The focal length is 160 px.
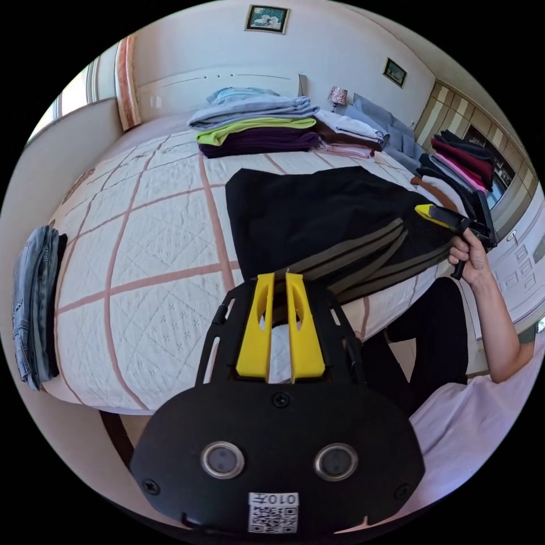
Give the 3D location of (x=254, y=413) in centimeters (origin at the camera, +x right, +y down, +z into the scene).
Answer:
(-0.7, 4.7, 4.3)

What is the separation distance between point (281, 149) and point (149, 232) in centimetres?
60.3

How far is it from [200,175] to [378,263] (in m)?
0.559

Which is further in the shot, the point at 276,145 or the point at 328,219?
the point at 276,145

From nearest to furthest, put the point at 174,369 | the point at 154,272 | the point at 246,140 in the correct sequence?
1. the point at 174,369
2. the point at 154,272
3. the point at 246,140

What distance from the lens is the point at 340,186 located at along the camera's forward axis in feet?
1.293

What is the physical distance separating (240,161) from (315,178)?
286mm

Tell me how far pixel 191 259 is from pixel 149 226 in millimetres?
174

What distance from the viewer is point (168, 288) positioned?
0.239m

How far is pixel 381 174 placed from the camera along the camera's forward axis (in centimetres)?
65.7

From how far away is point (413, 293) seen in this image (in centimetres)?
38.8

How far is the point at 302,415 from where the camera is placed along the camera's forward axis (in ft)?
0.137

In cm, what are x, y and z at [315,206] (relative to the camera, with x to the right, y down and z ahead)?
(9.5, -16.5, 34.7)

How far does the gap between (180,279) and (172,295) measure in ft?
0.106

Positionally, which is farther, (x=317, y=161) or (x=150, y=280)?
(x=317, y=161)

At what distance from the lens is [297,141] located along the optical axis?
54.4 centimetres

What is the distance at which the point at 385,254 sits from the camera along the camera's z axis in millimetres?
322

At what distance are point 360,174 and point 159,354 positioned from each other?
76.2cm

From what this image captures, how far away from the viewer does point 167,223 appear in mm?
304

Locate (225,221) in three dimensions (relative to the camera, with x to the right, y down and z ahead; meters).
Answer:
(-0.107, -0.120, 0.320)

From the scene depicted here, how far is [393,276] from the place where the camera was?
0.315 meters

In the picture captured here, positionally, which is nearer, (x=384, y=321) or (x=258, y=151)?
(x=384, y=321)

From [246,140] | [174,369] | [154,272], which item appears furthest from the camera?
[246,140]
